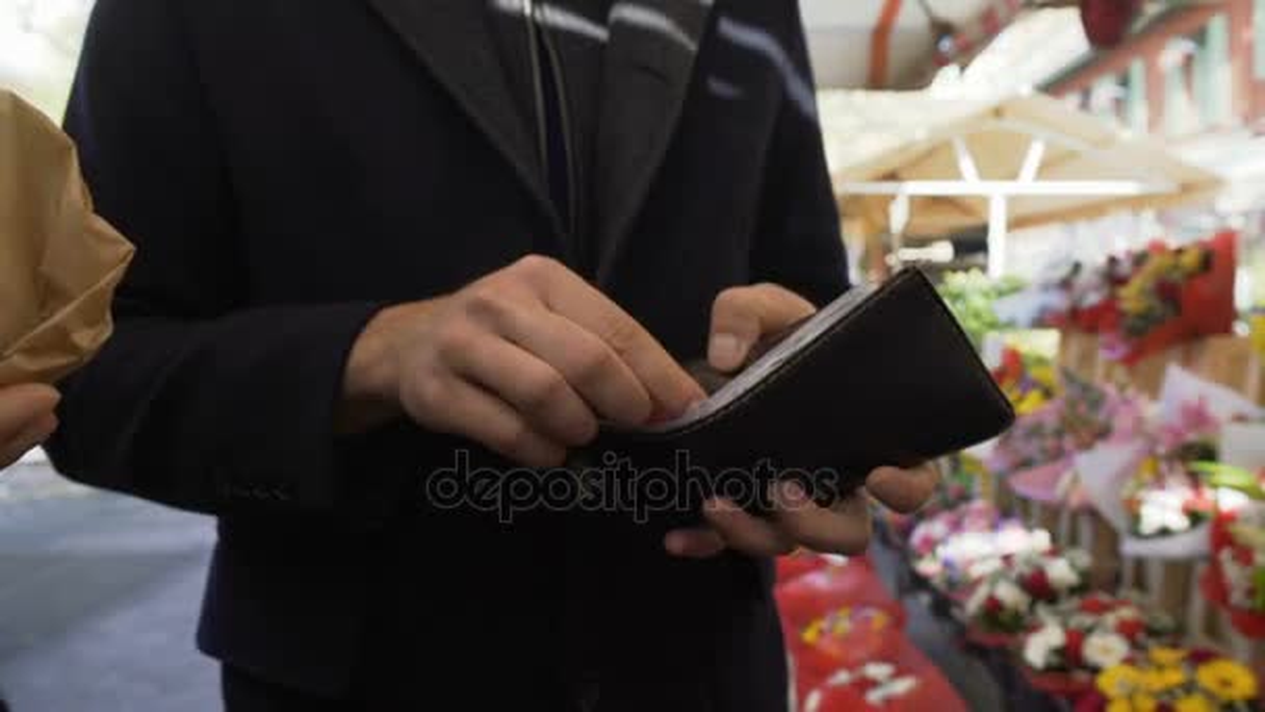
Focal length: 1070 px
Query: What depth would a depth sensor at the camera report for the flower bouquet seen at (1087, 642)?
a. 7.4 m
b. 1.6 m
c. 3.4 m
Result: b
